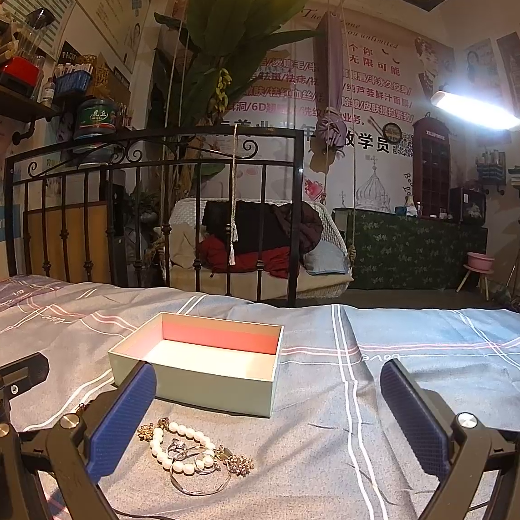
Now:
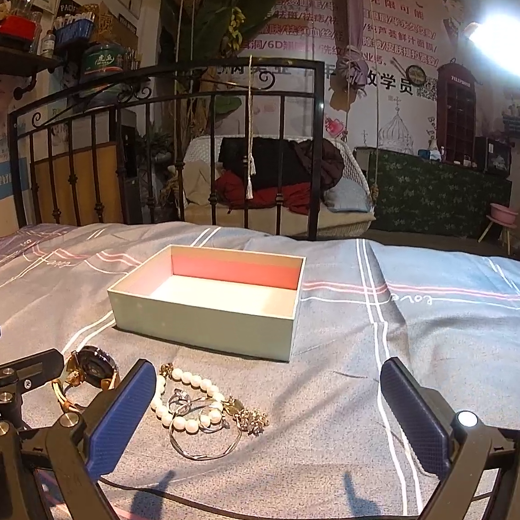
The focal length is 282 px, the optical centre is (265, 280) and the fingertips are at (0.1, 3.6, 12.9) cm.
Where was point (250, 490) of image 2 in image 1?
[240, 516]
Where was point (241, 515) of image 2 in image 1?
out of view
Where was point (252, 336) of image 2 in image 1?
[237, 396]
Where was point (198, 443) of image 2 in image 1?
[195, 482]
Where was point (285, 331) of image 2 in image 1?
[266, 391]
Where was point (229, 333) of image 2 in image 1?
[216, 393]
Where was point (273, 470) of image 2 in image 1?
[259, 501]
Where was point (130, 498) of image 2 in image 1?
out of view
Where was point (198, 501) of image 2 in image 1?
out of view
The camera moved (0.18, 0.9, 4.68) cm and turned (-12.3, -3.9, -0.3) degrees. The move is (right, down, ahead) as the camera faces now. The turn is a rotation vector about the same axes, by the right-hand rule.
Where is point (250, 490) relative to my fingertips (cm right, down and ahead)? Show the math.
Match in image 1: (240, 516)
Lens distortion: too large to triangulate
Estimated depth: about 12.9 cm
Right of the camera: about -0.9 cm
Down from the camera: about 12.2 cm
Offset = (right, down, depth) - fingertips = (-0.9, 12.2, 12.9) - (0.1, 3.6, 12.9) = (-1.0, 8.6, 0.0) cm
Would the fingertips close on that exact spot? no
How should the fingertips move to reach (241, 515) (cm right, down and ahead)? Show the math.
Match in image 1: out of view, so can't triangulate
Estimated depth: about 11.3 cm
Right of the camera: about -1.3 cm
Down from the camera: about 12.9 cm
Offset = (right, down, depth) - fingertips = (-1.3, 12.9, 11.3) - (0.1, 3.6, 12.9) = (-1.4, 9.3, -1.6) cm
Would the fingertips close on that exact spot? no
